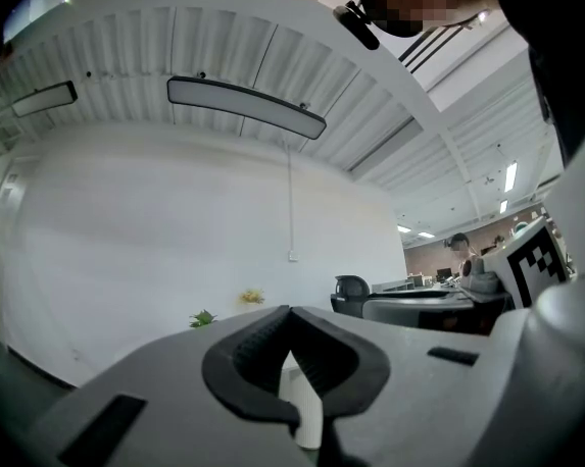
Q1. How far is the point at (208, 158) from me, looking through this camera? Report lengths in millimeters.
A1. about 1303 millimeters

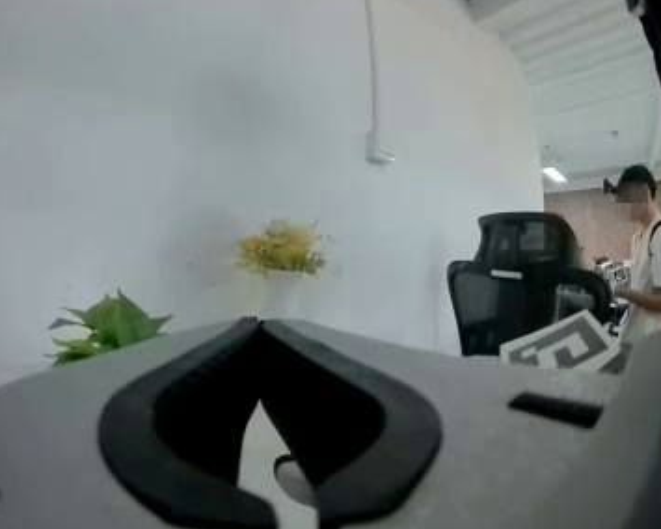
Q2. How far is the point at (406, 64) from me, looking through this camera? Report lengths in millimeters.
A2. about 897 millimeters

